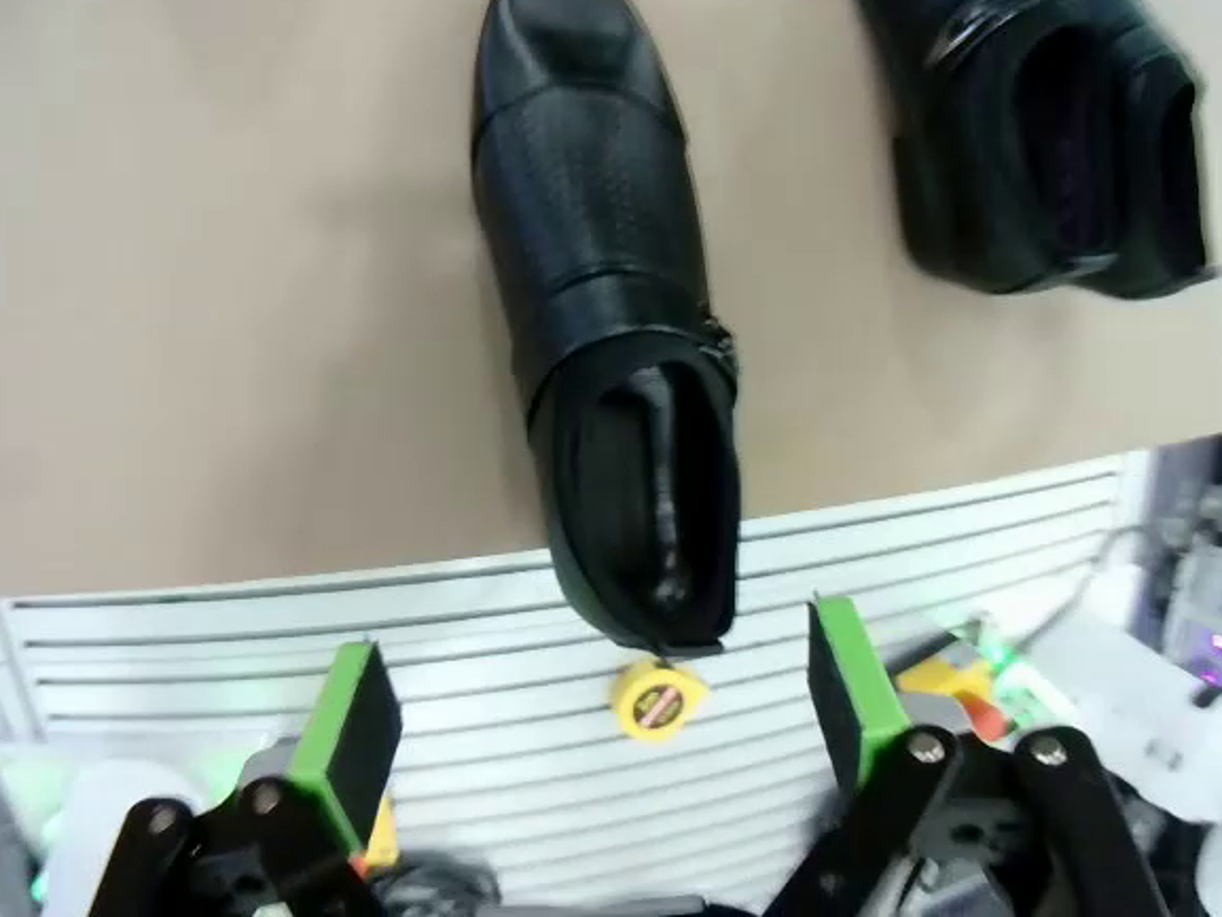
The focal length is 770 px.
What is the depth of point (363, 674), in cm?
13.6
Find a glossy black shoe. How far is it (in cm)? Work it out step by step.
Pixel: (585, 195)
Opposite edges: (509, 325), (706, 283)
Span in pixels = √((706 − 509)² + (325 − 283)²) = 201 px
Physical span ≈ 7.2 cm
Depth = focal length × physical span ÷ span in pixels = 770 × 7.2 ÷ 201 = 27.6 cm
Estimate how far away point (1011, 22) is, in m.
0.249
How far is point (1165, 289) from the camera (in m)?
0.318
